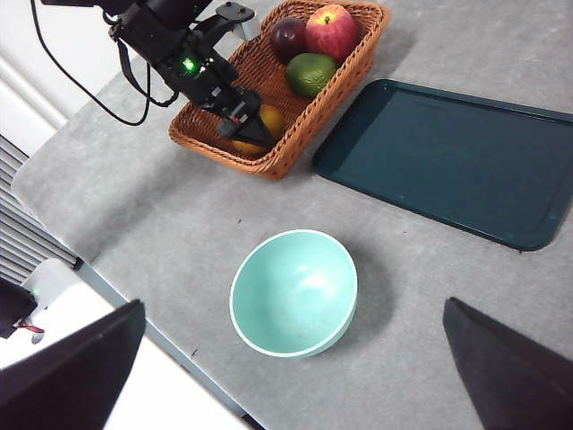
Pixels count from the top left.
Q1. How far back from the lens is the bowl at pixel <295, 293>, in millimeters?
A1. Along the camera's viewing axis, the bowl at pixel <295, 293> is 408 mm out.

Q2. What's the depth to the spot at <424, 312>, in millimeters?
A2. The spot at <424, 312> is at a depth of 364 mm.

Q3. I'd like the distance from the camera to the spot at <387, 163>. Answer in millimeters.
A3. Looking through the camera, the spot at <387, 163> is about 459 mm away.

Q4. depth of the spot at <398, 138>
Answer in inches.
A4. The distance from the camera to the spot at <398, 138> is 18.6 in.

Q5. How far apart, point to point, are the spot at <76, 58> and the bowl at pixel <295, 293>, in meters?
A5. The estimated distance from the bowl at pixel <295, 293> to the spot at <76, 58> is 1.308 m.

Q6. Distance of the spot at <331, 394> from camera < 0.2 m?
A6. No

